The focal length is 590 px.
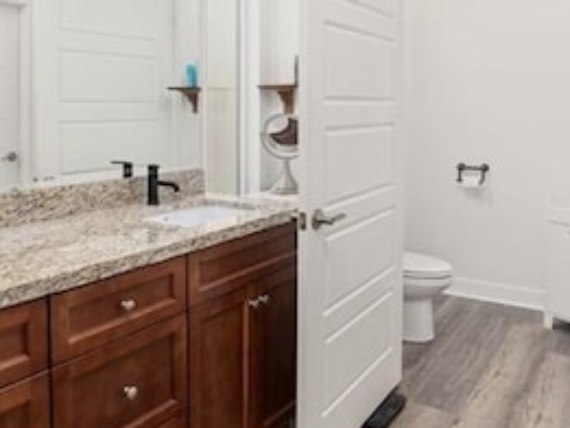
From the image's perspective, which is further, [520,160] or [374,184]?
[520,160]

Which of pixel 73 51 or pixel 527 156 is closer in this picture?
pixel 73 51

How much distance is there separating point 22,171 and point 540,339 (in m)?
2.85

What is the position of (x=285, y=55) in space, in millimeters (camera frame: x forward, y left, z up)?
(2905, 6, 813)

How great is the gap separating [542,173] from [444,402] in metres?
1.76

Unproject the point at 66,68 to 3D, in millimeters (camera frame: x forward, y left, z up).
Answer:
(2079, 816, 543)

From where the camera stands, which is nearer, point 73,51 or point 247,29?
point 73,51

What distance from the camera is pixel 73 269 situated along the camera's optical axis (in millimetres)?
1429

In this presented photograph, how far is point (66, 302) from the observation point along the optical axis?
144cm

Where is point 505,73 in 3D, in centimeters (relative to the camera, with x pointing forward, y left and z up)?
(383, -141, 93)

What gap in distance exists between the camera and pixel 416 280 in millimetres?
3312

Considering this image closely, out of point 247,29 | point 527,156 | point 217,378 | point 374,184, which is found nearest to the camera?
point 217,378

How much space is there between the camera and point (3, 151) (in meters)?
1.88

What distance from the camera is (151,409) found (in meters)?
1.74

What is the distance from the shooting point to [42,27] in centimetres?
193

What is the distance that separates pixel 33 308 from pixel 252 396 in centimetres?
101

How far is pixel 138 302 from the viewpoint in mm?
1643

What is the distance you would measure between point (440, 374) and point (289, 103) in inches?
58.3

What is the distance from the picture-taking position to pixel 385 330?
8.57 feet

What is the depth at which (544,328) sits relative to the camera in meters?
3.63

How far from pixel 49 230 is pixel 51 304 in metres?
0.57

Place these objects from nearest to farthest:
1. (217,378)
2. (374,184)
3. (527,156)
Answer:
(217,378)
(374,184)
(527,156)

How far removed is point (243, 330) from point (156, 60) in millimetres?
1173
